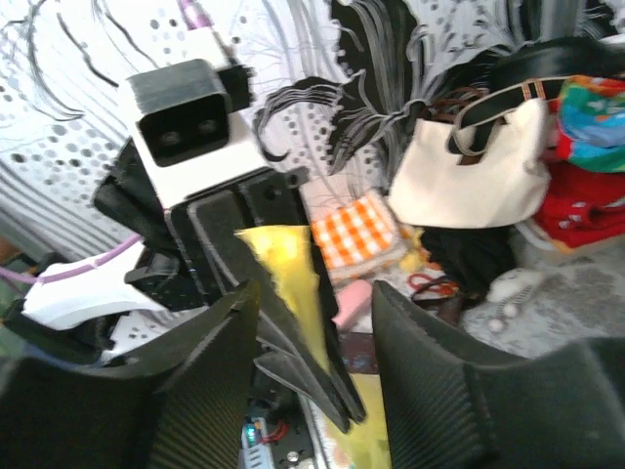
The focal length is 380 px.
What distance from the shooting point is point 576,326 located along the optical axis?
0.584 m

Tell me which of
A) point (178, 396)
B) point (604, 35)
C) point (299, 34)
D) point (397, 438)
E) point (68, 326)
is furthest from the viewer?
point (604, 35)

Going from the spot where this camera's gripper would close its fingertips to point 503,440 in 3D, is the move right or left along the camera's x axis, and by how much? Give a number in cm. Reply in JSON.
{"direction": "right", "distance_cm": 2.5}

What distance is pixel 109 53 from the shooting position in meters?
0.535

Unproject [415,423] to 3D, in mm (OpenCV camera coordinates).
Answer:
(22, 39, 81)

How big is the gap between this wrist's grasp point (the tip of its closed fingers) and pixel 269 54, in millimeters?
560

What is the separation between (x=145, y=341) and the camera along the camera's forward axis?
1.616 ft

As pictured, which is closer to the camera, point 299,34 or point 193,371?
point 193,371

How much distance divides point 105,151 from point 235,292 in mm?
611

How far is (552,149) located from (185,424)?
697 millimetres

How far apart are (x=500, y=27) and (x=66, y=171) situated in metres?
0.812

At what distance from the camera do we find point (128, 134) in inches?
24.31

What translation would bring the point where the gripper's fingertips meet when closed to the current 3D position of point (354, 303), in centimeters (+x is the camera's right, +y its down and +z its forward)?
(7.6, 10.2, 57.6)

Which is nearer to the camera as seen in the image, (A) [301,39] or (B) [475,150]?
(A) [301,39]

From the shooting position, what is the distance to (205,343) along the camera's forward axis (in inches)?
3.34

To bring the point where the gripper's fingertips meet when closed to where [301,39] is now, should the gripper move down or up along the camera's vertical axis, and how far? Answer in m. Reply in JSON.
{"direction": "up", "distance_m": 0.340}

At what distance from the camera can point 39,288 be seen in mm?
428

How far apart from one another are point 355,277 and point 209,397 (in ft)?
2.317

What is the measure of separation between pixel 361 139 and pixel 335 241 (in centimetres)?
21.4

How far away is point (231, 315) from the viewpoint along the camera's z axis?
105 millimetres

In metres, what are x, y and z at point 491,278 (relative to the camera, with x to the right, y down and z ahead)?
(0.303, 0.066, 0.646)

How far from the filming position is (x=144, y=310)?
0.470m

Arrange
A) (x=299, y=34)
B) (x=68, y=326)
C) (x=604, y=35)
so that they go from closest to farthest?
1. (x=68, y=326)
2. (x=299, y=34)
3. (x=604, y=35)

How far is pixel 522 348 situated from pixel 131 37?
2.457ft

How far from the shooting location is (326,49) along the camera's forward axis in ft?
2.066

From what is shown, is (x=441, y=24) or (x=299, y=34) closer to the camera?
(x=299, y=34)

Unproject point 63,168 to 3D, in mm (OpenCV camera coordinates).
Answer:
(-412, -118, 618)
